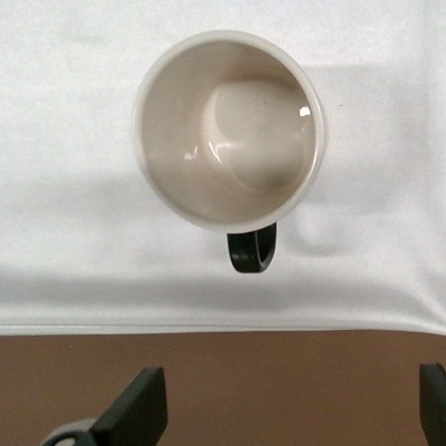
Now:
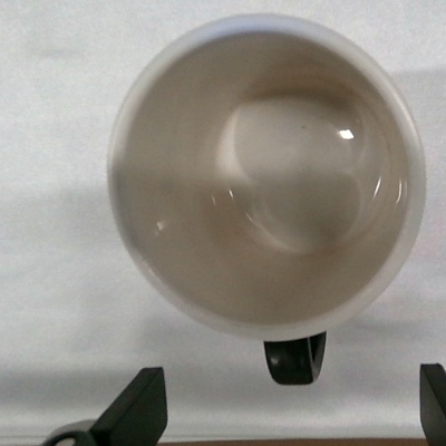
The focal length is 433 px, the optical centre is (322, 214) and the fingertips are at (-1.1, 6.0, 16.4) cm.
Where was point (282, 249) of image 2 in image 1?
[246, 190]
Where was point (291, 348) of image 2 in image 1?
[246, 247]
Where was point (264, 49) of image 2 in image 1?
[233, 50]
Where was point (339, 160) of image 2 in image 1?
[290, 127]
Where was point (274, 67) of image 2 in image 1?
[241, 60]
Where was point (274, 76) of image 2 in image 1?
[242, 66]
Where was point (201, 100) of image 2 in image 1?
[191, 83]
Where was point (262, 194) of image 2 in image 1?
[234, 150]
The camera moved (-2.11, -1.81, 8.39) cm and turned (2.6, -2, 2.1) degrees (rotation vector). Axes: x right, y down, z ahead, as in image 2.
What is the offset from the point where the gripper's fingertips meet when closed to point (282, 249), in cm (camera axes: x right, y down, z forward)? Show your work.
Match in image 1: (246, 190)
Lens distortion: small
Corrected for the turn = (246, 190) rotated by (-2.6, 2, -2.1) degrees = (261, 212)
Disparity in y = 212 - 249 = -37 px
Pixels from centre = 212 - 214 = -2 px
Depth = (focal length × move down - pixels from centre × move ahead) / disparity = (433 × (-1.81) - (-2) × 8.39) / (-37) = (-783.73 - (-16.78)) / (-37) = -766.95 / (-37) = 20.7 cm
Right of the camera = (x - centre x) × depth / focal length = (282 - 322) × 20.7 / 433 = -1.9 cm
Down from the camera = (y - centre y) × depth / focal length = (249 - 214) × 20.7 / 433 = 1.7 cm
From the fingertips = (right, down, depth) - fingertips = (-1.9, 1.7, 20.7) - (-1.1, 6.0, 16.4) = (-0.8, -4.3, 4.3) cm
Would closing now pinch that exact spot? no
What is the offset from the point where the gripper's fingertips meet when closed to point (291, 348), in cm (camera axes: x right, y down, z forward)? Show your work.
Match in image 1: (246, 247)
Lens distortion: small
Corrected for the turn = (246, 247) rotated by (-2.6, 2, -2.1) degrees = (263, 269)
Disparity in y = 269 - 348 = -79 px
Pixels from centre = 269 - 214 = 55 px
Depth = (focal length × move down - pixels from centre × move ahead) / disparity = (433 × (-1.81) - 55 × 8.39) / (-79) = (-783.73 - 461.45) / (-79) = -1245.18 / (-79) = 15.8 cm
Right of the camera = (x - centre x) × depth / focal length = (291 - 322) × 15.8 / 433 = -1.1 cm
Down from the camera = (y - centre y) × depth / focal length = (348 - 214) × 15.8 / 433 = 4.9 cm
From the fingertips = (right, down, depth) - fingertips = (-1.1, 4.9, 15.8) - (-1.1, 6.0, 16.4) = (0.0, -1.1, -0.6) cm
Would closing now pinch that exact spot? maybe
